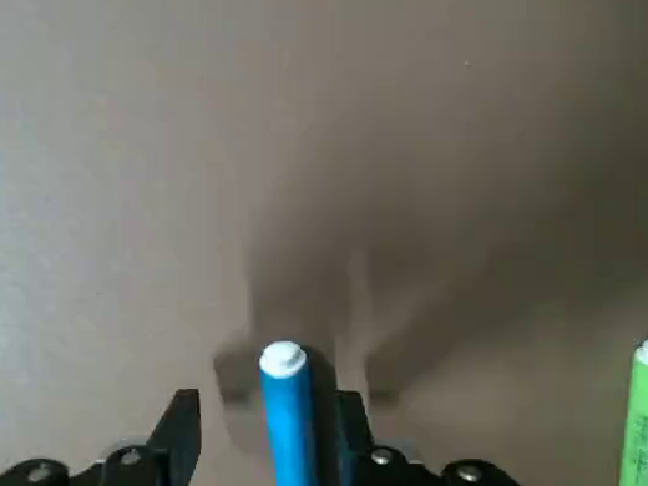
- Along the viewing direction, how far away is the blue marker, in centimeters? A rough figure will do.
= 15
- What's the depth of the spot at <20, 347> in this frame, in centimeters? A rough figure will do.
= 15
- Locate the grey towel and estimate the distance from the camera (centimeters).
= grey towel not visible
